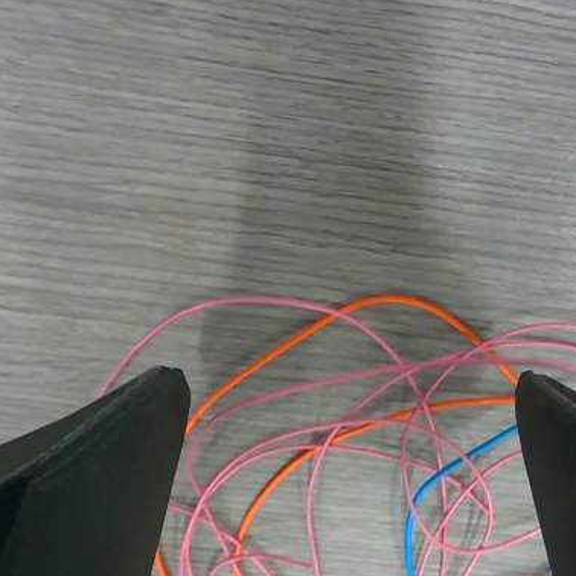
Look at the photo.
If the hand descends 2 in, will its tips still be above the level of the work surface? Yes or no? No.
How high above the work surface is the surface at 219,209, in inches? Roughly 0.0 in.
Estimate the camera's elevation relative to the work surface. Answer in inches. Roughly 6.1 in.
